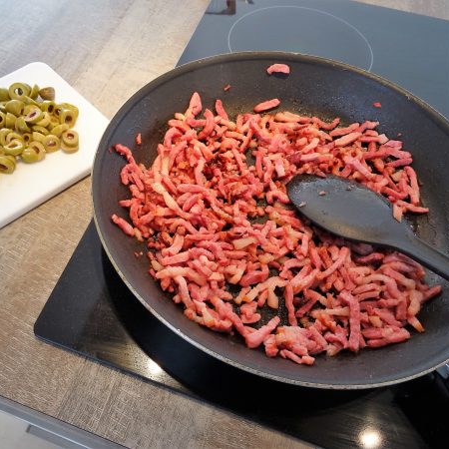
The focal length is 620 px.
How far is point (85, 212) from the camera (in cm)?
42.5
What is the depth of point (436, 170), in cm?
41.5
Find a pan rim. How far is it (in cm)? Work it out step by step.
Location: (255, 57)
Edge pixels: (217, 57), (309, 386)
Size in the image = sqrt((309 - 217)^2 + (386 - 57)^2) = 342 px
Physical size: about 23.0 cm
Distance from the camera = focal length * physical size / size in the image = 620 * 23.0 / 342 = 41.7 cm
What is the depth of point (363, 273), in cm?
37.7
